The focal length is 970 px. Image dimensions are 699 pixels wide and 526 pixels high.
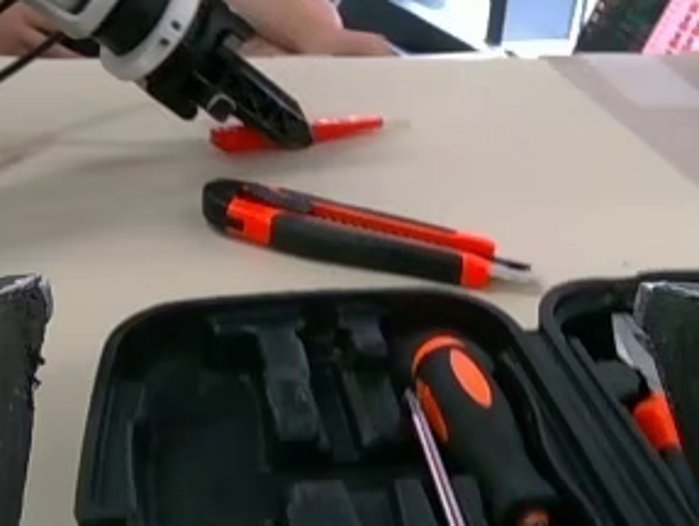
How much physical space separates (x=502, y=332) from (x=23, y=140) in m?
0.309

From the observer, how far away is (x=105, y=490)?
0.816ft

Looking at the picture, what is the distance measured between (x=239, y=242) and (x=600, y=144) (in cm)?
24.3

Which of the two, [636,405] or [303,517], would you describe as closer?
[303,517]

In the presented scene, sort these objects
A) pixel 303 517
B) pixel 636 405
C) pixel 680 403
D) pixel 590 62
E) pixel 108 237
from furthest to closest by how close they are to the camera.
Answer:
pixel 590 62
pixel 108 237
pixel 636 405
pixel 303 517
pixel 680 403

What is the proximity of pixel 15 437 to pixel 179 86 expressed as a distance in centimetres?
40.7

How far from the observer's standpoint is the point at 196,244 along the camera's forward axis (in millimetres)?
429

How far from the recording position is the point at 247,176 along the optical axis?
1.621ft

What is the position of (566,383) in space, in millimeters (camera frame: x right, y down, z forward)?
(69, 38, 310)

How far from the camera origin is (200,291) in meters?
0.394

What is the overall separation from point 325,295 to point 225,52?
0.610 feet

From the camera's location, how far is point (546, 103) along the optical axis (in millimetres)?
627

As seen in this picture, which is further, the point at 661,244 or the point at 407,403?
the point at 661,244

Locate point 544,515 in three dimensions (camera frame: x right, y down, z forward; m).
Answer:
(0.053, 0.069, 0.266)

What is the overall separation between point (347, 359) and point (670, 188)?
0.264 metres

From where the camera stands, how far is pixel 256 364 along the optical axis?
323mm

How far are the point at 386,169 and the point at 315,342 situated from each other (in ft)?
0.652

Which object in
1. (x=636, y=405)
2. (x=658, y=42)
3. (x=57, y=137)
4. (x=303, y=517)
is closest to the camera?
(x=303, y=517)

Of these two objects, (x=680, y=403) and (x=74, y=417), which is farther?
(x=74, y=417)

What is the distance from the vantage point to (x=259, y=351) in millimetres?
322

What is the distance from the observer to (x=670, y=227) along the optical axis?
0.473 metres

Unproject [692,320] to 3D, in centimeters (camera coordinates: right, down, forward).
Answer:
(3.4, 0.6, 9.7)

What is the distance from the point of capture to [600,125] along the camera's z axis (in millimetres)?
596
